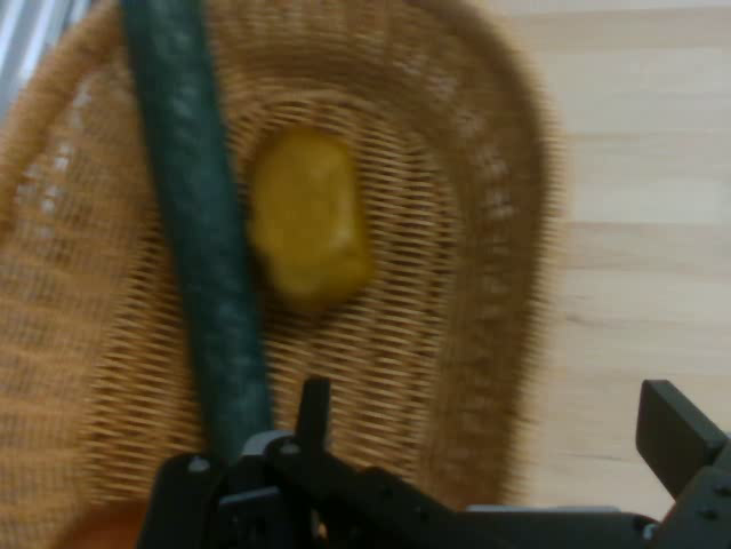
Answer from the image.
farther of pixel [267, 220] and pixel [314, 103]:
pixel [314, 103]
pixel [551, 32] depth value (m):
0.368
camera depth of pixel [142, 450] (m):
0.336
